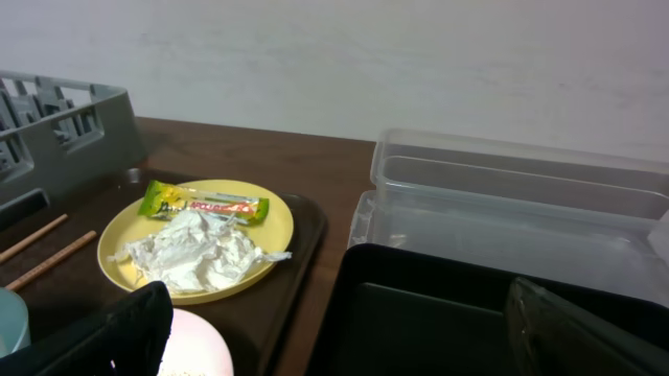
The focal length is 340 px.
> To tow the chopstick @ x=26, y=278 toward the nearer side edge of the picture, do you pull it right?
no
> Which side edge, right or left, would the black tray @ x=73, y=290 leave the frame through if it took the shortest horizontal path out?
left
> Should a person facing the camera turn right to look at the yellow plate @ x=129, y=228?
yes
